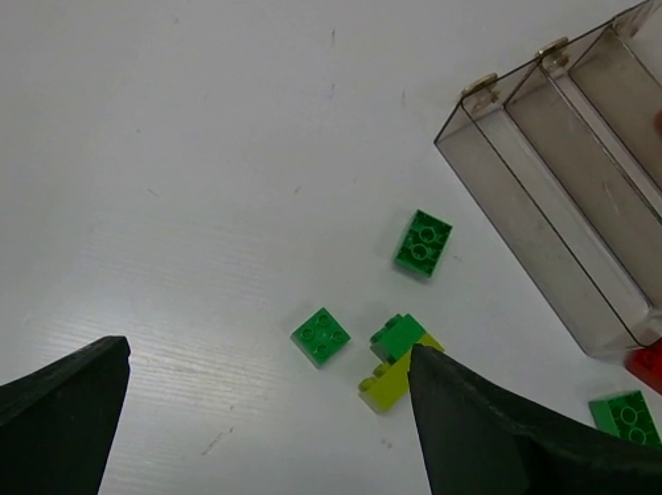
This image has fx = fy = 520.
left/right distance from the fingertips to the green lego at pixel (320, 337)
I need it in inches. 1.2 in right
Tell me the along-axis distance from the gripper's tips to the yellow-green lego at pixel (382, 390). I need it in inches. 3.9 in
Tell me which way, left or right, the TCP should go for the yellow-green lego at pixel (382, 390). right
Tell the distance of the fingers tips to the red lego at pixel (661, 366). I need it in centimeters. 38.8 cm
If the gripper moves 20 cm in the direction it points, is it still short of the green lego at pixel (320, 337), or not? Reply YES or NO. NO
